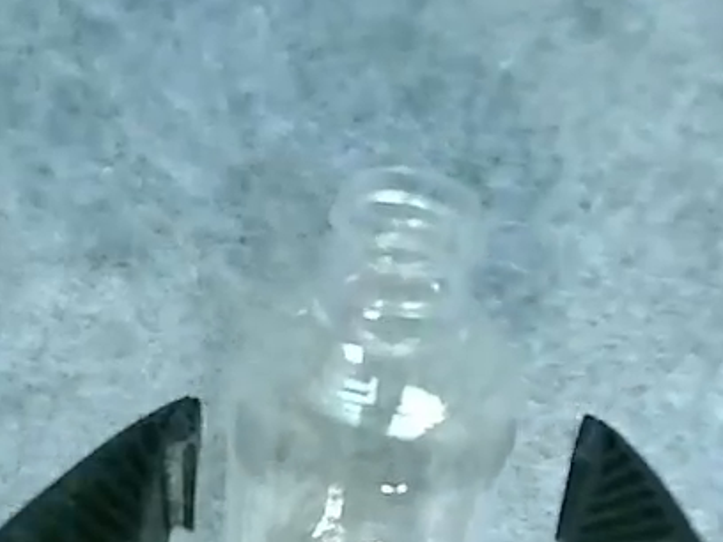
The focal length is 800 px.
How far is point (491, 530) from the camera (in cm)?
15.1
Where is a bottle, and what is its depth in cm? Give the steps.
Location: (371, 436)
Endpoints: (227, 435), (512, 437)
Size in pixels = √((512 - 227)² + (437 - 435)²) = 285 px
True size ≈ 5.0 cm
Distance = focal length × true size / size in pixels = 800 × 5.0 / 285 = 14.0 cm
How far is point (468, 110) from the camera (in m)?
0.114
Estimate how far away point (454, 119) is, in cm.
11.5
